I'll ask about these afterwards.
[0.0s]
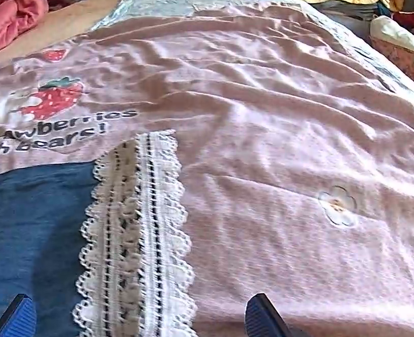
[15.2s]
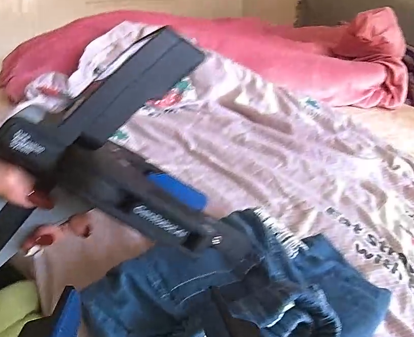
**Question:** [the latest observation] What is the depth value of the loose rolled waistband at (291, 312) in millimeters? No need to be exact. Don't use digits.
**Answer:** One hundred ninety-six millimetres

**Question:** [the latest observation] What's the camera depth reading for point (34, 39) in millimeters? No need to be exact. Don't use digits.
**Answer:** Eight hundred nineteen millimetres

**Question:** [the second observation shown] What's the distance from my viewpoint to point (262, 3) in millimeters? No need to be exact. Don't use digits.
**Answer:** Two thousand five hundred seventy-nine millimetres

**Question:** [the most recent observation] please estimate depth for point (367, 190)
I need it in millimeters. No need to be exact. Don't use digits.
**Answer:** Four hundred forty-two millimetres

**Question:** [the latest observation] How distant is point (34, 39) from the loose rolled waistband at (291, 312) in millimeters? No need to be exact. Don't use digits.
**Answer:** Nine hundred ninety-five millimetres

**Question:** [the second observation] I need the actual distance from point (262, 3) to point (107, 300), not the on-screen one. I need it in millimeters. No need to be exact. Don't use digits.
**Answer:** Two thousand nine hundred forty-one millimetres

